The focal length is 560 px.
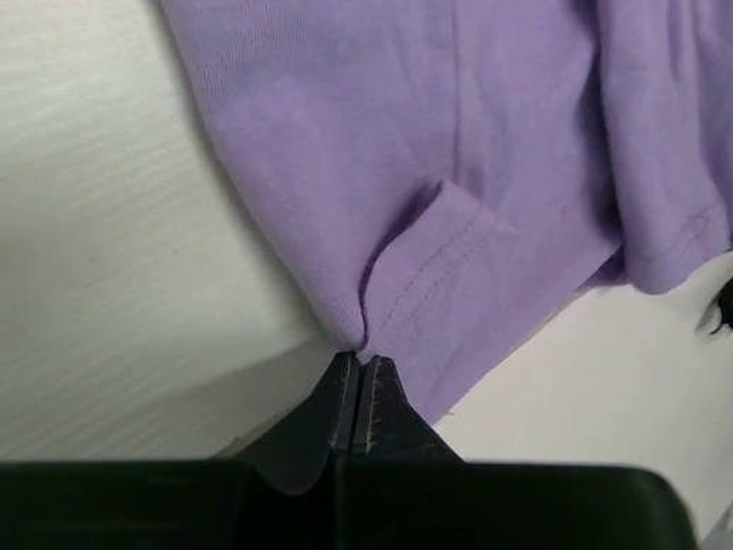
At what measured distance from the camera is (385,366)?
132 millimetres

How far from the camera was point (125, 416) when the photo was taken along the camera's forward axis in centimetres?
13.4

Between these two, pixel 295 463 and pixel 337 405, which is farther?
pixel 337 405

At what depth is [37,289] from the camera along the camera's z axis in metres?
0.113

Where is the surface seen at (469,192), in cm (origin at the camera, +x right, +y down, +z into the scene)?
(3.2, -2.6, 17.5)

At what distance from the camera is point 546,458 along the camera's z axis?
282mm

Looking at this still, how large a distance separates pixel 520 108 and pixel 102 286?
0.133 meters

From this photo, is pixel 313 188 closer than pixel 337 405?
No

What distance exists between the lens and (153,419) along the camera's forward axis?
139 mm

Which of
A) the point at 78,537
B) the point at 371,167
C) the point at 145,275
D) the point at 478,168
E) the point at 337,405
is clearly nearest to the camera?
the point at 78,537

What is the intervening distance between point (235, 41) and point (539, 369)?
18.6 centimetres

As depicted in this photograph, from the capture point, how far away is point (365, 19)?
0.135m

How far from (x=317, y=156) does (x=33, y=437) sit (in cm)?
9.1

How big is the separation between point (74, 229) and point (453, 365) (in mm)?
126

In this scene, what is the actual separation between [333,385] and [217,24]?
0.077 m

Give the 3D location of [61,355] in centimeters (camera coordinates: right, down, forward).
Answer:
(-6.6, 1.7, 12.0)

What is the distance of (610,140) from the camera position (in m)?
0.202

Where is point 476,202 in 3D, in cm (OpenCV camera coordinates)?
(3.5, -2.2, 17.4)

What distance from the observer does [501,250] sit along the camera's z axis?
0.190 metres

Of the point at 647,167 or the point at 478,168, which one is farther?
the point at 647,167

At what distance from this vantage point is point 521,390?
23.9 cm

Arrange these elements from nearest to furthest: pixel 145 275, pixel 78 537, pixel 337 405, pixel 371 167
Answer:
pixel 78 537, pixel 337 405, pixel 145 275, pixel 371 167

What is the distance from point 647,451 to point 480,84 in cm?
33.1
